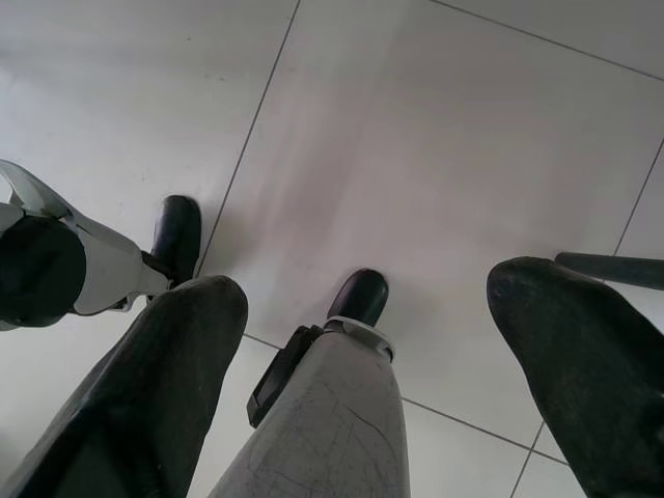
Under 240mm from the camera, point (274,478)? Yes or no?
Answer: yes
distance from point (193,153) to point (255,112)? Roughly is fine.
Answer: ~113mm
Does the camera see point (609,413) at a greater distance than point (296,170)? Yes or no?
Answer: no
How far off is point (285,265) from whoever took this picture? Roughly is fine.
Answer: Depth: 630mm.
